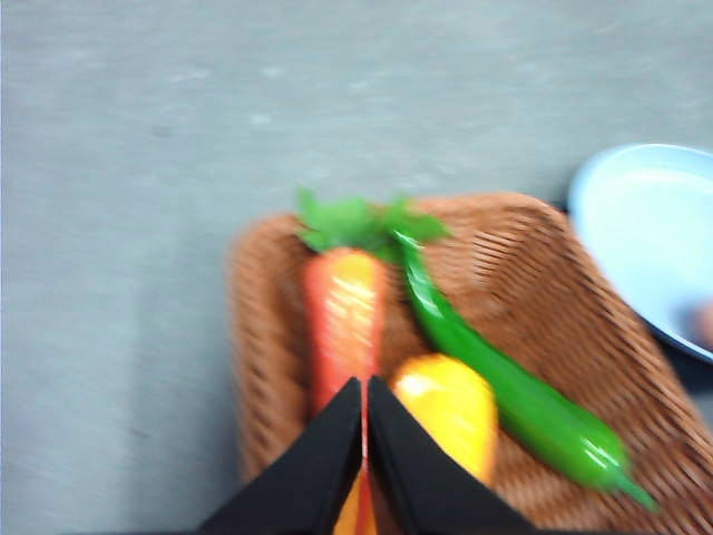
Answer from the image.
How far does the spot at (676, 123) lie from the point of view of this shot in millimetres?
I'd estimate 505 millimeters.
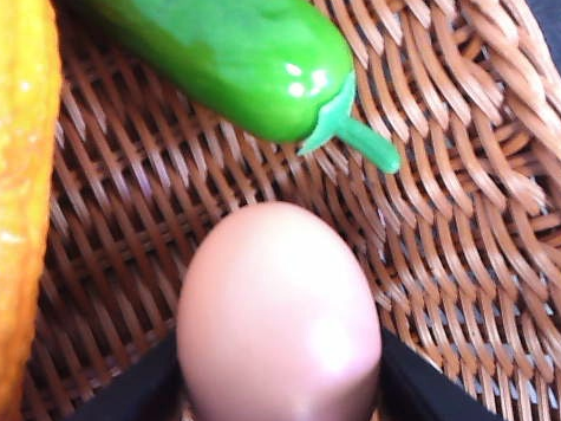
How far does the spot at (173, 40) lie from the point of view of this shot in millimetres?
I'd estimate 116 millimeters.
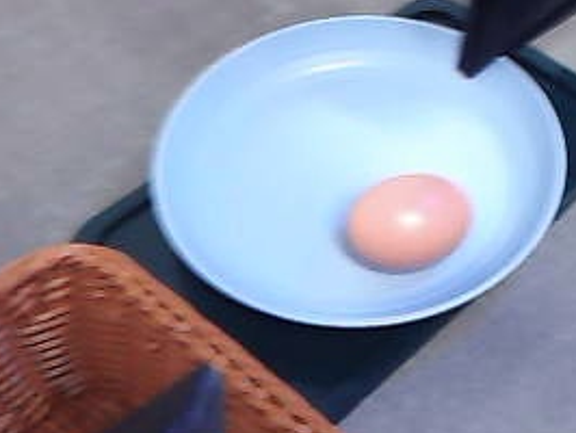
How far does the spot at (475, 321) lie from the point of view of this shot in millimetres?
I'd estimate 460 millimeters.
